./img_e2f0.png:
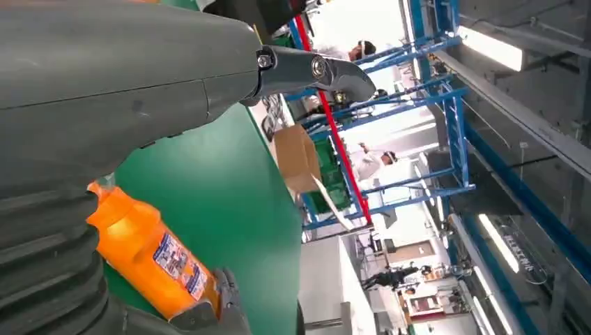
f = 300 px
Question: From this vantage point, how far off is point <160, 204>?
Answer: 0.459 m

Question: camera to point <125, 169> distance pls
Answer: 0.411 m

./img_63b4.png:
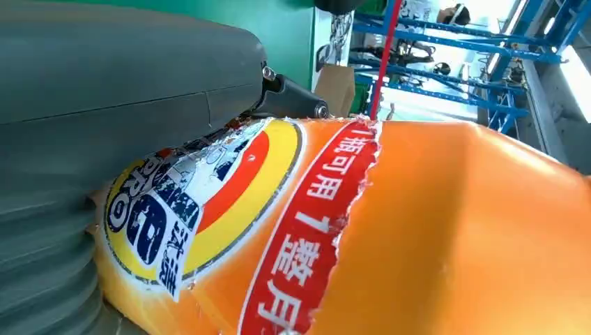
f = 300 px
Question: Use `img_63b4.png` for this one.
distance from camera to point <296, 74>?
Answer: 0.762 m

